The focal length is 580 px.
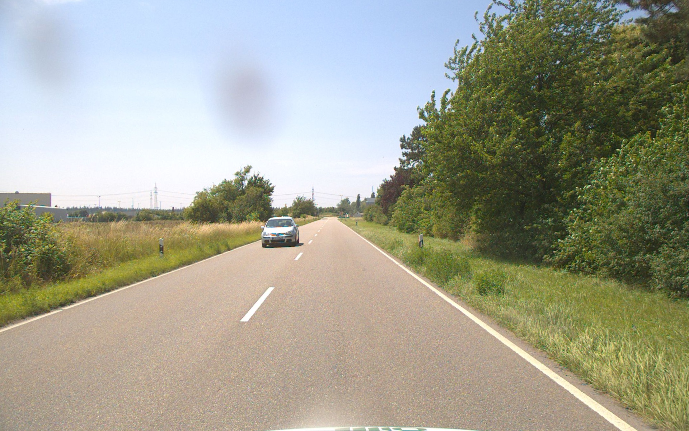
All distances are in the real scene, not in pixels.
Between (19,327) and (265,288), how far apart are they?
4762 millimetres

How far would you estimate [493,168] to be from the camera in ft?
67.9

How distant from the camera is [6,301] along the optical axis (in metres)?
10.0

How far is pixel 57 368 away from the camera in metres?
6.00

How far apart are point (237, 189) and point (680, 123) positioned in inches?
2191

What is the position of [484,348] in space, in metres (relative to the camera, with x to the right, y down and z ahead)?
(1.56, 1.52, 6.75)

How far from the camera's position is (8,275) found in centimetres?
1314

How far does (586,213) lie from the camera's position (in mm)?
16479

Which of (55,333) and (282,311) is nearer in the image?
(55,333)

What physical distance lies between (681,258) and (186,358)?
30.7ft

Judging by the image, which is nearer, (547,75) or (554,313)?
(554,313)

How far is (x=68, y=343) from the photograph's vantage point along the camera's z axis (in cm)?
731

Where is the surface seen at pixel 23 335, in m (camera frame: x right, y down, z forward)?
(-4.60, 1.65, 8.15)

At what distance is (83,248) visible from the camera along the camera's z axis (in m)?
16.3

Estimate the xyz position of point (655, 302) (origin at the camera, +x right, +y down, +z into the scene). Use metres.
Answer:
(5.56, 1.57, 10.56)

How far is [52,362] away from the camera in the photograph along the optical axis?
251 inches

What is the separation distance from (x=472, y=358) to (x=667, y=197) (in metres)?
7.43

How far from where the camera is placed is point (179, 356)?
21.2 ft

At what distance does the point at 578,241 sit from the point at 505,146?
4.25 m

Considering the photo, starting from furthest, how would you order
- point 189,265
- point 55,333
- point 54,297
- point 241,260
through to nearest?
point 241,260
point 189,265
point 54,297
point 55,333

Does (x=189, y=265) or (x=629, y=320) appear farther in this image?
(x=189, y=265)

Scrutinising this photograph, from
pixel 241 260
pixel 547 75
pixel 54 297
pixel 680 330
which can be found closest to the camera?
pixel 680 330

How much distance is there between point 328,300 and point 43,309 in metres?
4.94
